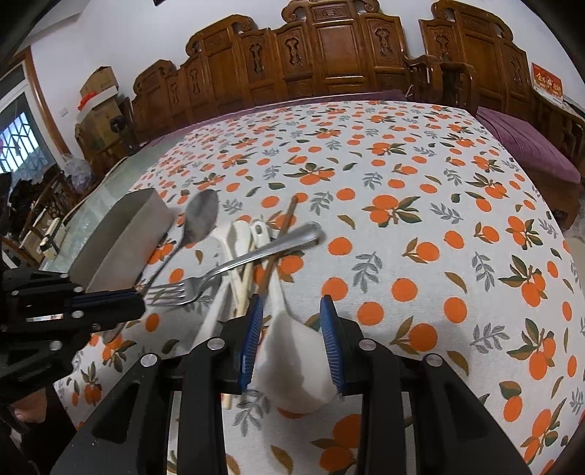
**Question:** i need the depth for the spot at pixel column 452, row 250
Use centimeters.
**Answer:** 16.1 centimeters

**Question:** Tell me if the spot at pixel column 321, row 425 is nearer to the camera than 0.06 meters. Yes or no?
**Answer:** no

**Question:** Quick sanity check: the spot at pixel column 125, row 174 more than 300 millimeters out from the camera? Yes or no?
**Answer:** yes

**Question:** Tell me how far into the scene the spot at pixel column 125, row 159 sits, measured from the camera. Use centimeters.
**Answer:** 82.9 centimeters

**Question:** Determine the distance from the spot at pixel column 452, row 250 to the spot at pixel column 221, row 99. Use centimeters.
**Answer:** 148.9 centimeters

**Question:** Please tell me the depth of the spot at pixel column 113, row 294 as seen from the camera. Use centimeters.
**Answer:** 11.2 centimeters

